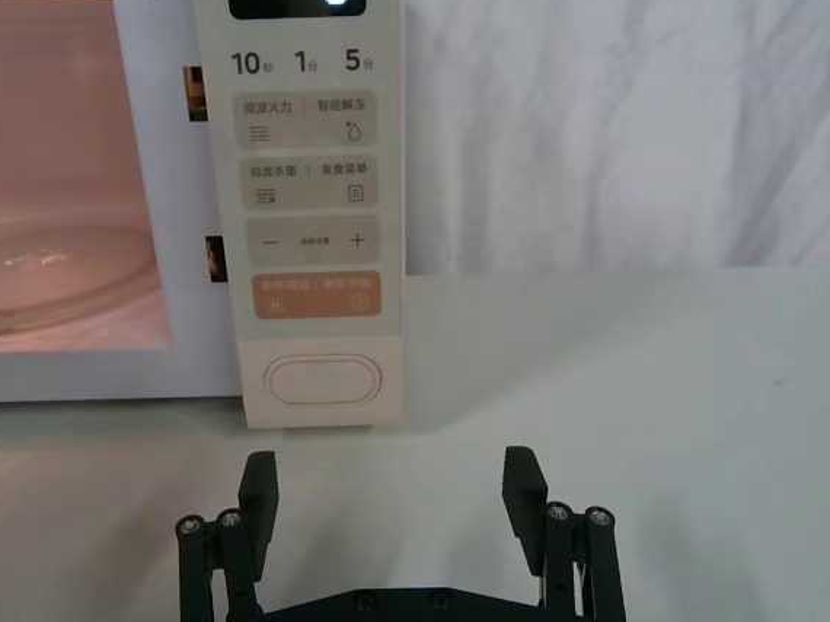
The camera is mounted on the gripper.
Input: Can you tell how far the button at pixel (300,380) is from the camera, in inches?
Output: That's 11.0 inches.
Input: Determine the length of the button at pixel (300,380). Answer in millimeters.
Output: It measures roughly 56 millimeters.
